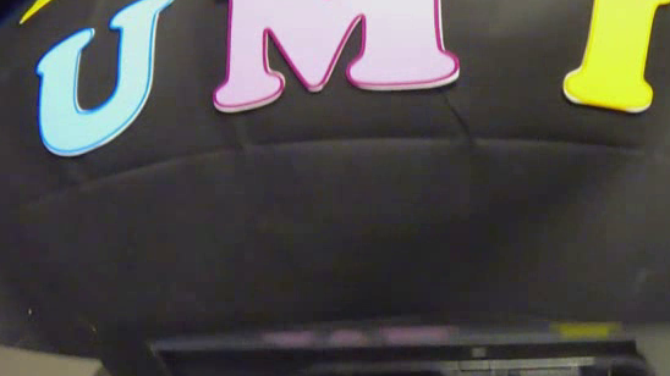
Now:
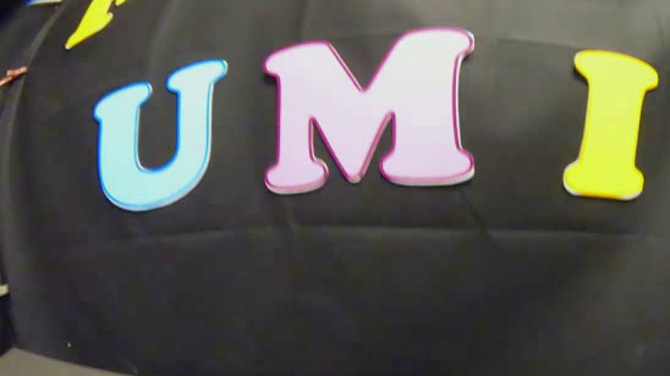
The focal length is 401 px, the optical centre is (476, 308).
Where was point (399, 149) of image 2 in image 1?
[369, 53]
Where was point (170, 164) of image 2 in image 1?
[110, 100]
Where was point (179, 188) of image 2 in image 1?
[119, 123]
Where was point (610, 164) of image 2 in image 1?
[617, 74]
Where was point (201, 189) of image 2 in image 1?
[142, 120]
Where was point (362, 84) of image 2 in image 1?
out of view
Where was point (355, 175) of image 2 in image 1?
[316, 83]
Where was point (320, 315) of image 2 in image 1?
[282, 246]
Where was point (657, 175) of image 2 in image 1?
[667, 91]
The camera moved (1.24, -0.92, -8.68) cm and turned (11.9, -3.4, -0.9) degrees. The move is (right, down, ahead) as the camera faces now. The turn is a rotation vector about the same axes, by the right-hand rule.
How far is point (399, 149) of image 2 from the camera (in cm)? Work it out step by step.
In image 1: (369, 53)
Lens distortion: too large to triangulate
Depth by eye ≈ 56.8 cm
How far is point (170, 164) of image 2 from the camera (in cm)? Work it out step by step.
In image 1: (110, 100)
Lens distortion: too large to triangulate
Depth by eye ≈ 51.3 cm
